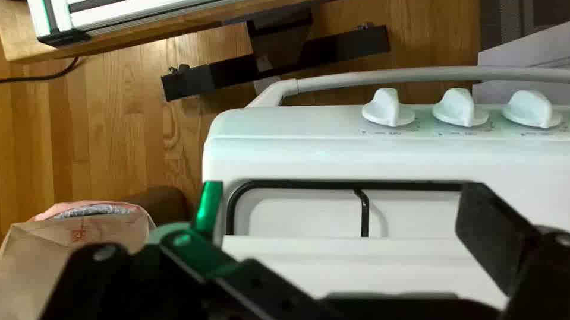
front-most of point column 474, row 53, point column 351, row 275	point column 351, row 275
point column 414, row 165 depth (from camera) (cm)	37.9
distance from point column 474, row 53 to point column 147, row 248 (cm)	133.8
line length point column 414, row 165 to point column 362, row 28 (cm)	92.3
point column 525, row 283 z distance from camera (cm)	9.5
